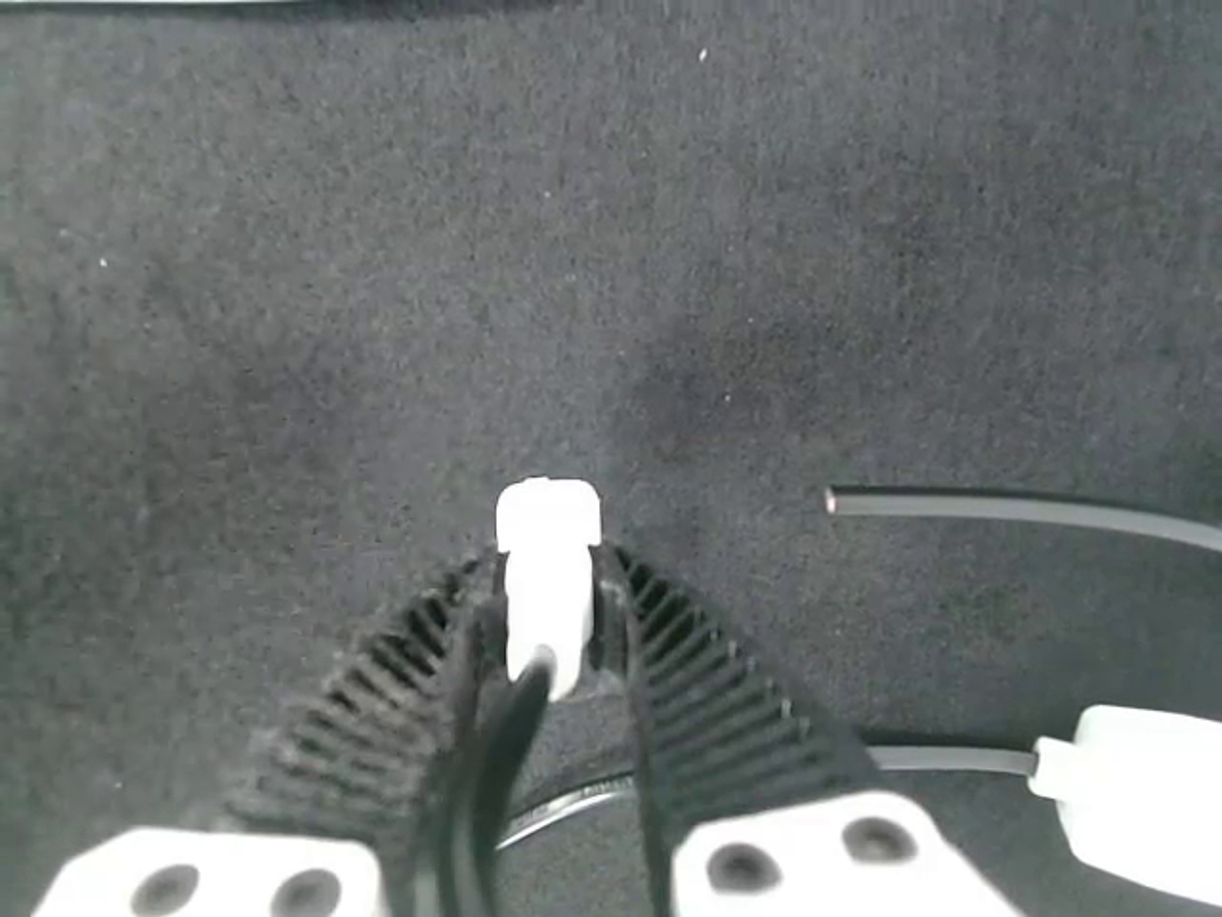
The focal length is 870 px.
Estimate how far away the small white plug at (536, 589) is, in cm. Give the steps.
True span ≈ 1.2 cm
Endpoints: (506, 589), (592, 589)
Span in the image = 592 - 506 = 86 px
Distance from the camera = focal length * true span / span in the image = 870 * 1.2 / 86 = 12.1 cm
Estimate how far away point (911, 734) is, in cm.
17.6
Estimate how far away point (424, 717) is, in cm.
9.1
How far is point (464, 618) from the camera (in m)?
0.106
